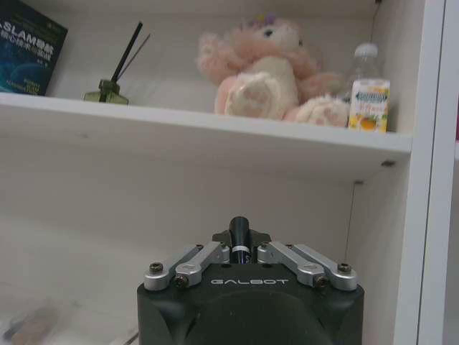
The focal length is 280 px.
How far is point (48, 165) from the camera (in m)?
0.63
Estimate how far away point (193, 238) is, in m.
0.53
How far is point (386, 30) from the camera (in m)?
0.42
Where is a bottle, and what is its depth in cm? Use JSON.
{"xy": [363, 68], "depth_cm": 40.2}
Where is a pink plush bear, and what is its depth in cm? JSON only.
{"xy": [267, 75], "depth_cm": 31.2}
